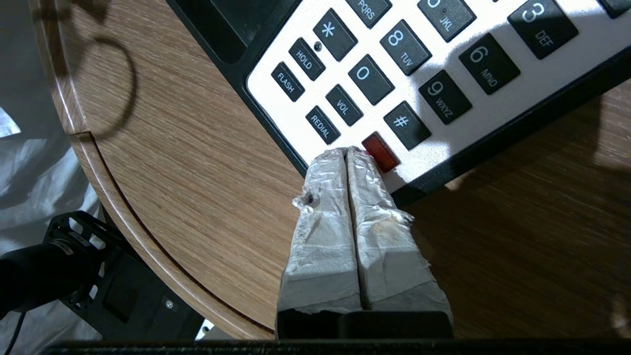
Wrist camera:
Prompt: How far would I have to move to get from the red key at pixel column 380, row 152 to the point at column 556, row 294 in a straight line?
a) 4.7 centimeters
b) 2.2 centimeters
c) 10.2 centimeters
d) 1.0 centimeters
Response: c)

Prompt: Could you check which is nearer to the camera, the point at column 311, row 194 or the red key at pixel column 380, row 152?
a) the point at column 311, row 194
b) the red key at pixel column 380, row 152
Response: a)

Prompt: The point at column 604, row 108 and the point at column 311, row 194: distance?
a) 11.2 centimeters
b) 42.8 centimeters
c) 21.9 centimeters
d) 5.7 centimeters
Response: a)

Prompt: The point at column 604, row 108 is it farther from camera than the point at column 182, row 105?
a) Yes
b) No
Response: b)

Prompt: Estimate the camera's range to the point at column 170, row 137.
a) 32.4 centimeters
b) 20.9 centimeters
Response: b)

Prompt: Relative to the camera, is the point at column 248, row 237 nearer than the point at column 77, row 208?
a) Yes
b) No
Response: a)

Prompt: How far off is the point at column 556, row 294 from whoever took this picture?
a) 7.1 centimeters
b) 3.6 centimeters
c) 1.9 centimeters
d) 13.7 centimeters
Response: d)

